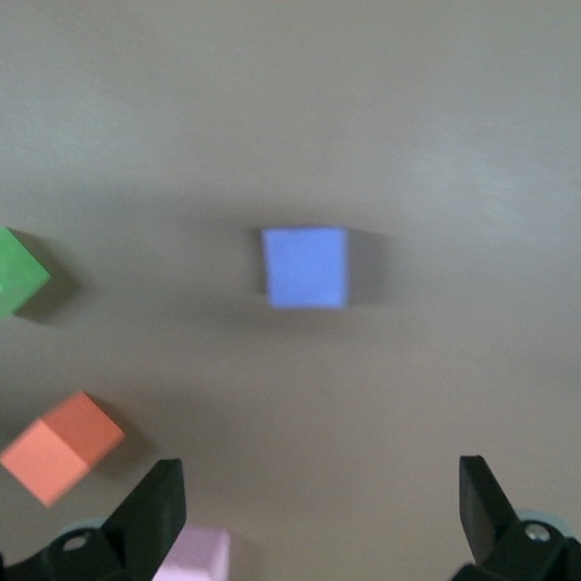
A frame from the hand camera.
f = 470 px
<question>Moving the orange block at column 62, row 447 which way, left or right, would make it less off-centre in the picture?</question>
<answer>right</answer>
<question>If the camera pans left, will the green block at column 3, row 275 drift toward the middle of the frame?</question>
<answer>yes</answer>
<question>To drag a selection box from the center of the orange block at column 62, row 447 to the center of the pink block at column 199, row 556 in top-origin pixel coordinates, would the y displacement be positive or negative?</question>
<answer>positive</answer>
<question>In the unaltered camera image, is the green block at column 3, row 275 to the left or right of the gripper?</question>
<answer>left</answer>
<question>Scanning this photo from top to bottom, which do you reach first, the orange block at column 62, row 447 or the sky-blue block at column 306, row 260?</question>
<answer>the sky-blue block</answer>
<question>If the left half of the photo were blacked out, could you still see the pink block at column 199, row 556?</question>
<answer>no</answer>
